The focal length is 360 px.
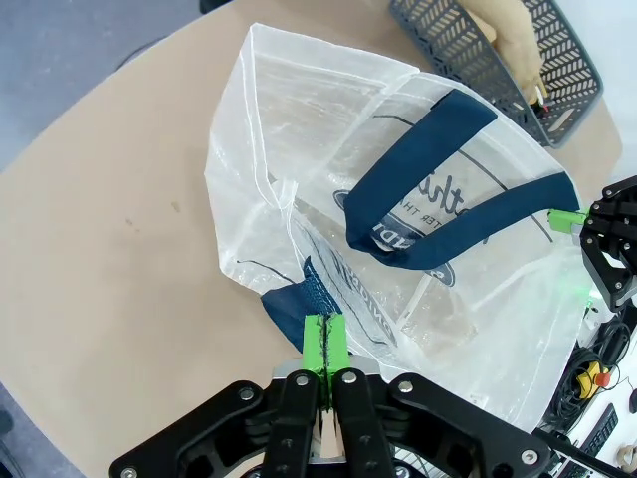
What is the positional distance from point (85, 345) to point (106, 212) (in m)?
0.17

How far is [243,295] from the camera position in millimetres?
416

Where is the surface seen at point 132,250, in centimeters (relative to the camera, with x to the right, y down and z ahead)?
(-21.4, 0.8, 38.2)

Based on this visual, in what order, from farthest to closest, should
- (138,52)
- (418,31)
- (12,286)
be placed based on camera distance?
(138,52)
(418,31)
(12,286)

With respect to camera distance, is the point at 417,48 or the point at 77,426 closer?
the point at 77,426

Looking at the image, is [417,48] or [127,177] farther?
[417,48]

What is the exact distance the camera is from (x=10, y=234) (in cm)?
33.8

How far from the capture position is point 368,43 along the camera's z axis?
43.6cm

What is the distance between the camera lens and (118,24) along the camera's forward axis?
1.10 meters

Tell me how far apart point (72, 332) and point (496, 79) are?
60.4 cm

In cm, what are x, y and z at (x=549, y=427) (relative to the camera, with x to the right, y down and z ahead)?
(63.1, 50.0, 74.5)

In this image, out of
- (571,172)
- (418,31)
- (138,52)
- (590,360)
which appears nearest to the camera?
(418,31)

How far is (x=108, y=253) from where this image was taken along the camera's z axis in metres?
0.37

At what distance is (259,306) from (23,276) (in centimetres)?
31.2

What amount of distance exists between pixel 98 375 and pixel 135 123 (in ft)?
1.03

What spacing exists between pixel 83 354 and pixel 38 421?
0.15 m

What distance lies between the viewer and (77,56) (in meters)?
1.07

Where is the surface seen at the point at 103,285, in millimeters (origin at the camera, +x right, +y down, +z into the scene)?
(-254, 49, 374)

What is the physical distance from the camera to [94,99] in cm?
35.7

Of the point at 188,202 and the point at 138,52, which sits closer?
the point at 188,202

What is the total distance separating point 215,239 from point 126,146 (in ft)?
0.51

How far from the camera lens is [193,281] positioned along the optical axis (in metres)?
0.40

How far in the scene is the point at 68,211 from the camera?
1.176 feet
